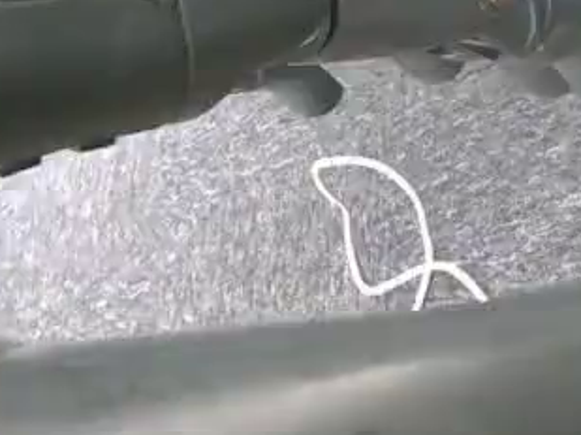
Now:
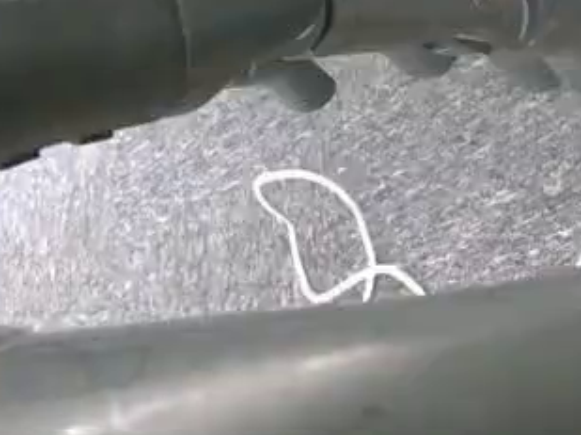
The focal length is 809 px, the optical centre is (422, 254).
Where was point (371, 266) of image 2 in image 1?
[427, 261]
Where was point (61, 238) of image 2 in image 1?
[105, 201]
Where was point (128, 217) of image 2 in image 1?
[175, 187]
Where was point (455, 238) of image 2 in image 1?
[521, 239]
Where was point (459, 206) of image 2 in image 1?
[527, 206]
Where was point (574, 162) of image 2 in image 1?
out of view
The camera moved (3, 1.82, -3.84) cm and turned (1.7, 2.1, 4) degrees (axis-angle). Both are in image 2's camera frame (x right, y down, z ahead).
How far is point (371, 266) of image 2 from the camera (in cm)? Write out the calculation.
Match in image 1: (427, 261)
Lens distortion: small
Without the rotation = (427, 261) rotated by (-1.7, -2.1, -4) degrees = (399, 286)
Shift in x = 399 − 371 = 28 px
Pixels from centre = 399 − 422 = -23 px
Depth = (focal length × move right − pixels from centre × move ahead) ÷ shift = (809 × 3 − (-23) × (-3.84)) ÷ 28 = (2427 − 88.32) ÷ 28 = 2338.68 ÷ 28 = 83.5 cm
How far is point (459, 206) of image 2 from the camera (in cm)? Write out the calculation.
Match in image 1: (527, 206)
Lens distortion: small
Without the rotation = (527, 206) rotated by (-1.7, -2.1, -4) degrees = (494, 224)
Shift in x = 494 − 459 = 35 px
Pixels from centre = 494 − 422 = 72 px
Depth = (focal length × move right − pixels from centre × move ahead) ÷ shift = (809 × 3 − 72 × (-3.84)) ÷ 35 = (2427 − (-276.48)) ÷ 35 = 2703.48 ÷ 35 = 77.2 cm
